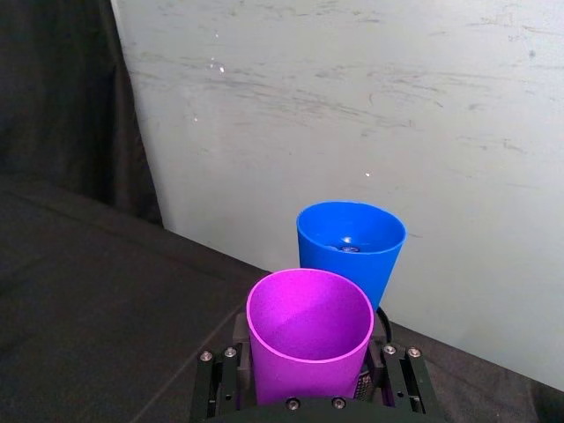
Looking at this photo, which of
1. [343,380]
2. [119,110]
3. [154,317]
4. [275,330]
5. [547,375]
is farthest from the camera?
[119,110]

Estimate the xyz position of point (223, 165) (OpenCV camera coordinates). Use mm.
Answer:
(-130, -105, 778)

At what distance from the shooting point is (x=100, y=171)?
80.1cm

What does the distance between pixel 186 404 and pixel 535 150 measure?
504 mm

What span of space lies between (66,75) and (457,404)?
81.3cm

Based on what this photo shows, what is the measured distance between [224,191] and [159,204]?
0.661ft

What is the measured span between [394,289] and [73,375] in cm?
54.8

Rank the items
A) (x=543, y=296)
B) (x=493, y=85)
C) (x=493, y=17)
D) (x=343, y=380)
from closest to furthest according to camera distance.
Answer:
(x=343, y=380) → (x=493, y=17) → (x=493, y=85) → (x=543, y=296)

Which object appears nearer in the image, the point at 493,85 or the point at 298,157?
the point at 493,85

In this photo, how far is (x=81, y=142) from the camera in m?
0.739

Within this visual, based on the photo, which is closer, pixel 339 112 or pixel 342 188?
pixel 339 112

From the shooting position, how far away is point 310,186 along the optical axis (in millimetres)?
674

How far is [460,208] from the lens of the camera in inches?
21.09

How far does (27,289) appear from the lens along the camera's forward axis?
0.394m

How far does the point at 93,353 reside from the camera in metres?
0.323

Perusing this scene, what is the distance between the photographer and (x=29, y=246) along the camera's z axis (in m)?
0.465

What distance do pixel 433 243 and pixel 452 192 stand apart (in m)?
0.100

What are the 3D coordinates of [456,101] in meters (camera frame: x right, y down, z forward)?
(0.242, -0.153, 0.477)

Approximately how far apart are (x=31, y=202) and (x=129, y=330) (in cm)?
36.3

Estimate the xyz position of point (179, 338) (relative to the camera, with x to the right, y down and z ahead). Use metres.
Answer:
(-0.101, 0.126, 0.342)

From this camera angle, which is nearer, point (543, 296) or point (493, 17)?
point (493, 17)

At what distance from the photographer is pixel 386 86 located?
518 millimetres

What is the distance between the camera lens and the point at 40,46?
24.76 inches
